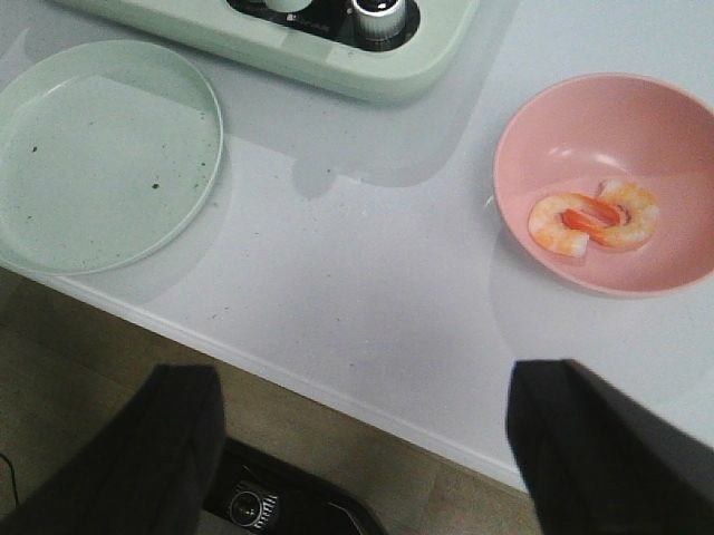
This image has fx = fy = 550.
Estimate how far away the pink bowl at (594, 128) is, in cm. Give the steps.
Real span ≈ 12.8 cm
Edge pixels: (604, 74), (604, 291)
Span in pixels = 291 - 74 = 217 px
Distance = focal length * real span / span in pixels = 550 * 12.8 / 217 = 32.4 cm
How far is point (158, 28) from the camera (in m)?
0.391
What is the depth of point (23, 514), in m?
0.069
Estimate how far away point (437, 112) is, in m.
0.395
